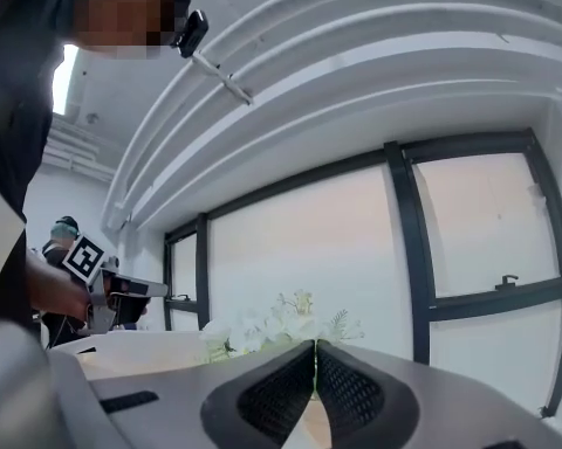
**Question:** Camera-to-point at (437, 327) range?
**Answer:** 51.1 centimeters

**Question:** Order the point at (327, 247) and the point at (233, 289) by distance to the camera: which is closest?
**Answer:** The point at (327, 247)

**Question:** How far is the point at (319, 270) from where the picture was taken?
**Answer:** 96.5 centimeters

